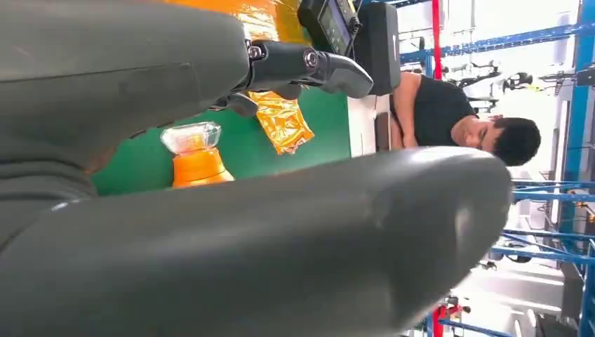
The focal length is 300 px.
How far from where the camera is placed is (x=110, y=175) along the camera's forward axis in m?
0.266

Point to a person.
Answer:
(457, 119)

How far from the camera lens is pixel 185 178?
30.1 cm

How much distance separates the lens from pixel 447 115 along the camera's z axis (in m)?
1.347
